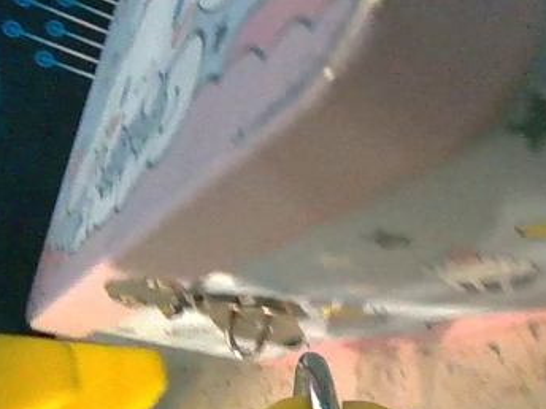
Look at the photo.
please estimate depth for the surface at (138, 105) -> roughly 0.119 m
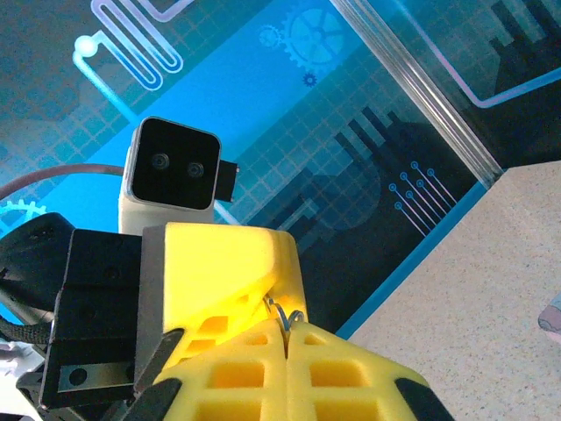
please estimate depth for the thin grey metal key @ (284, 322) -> roughly 0.089 m
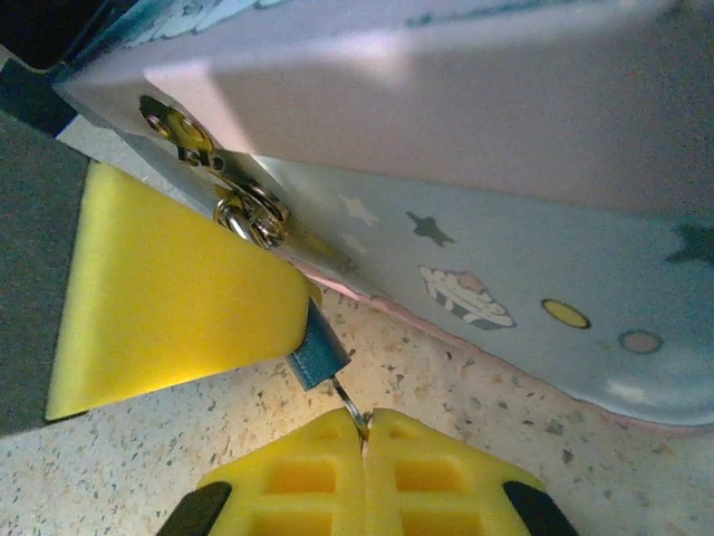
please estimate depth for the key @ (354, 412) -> roughly 0.089 m
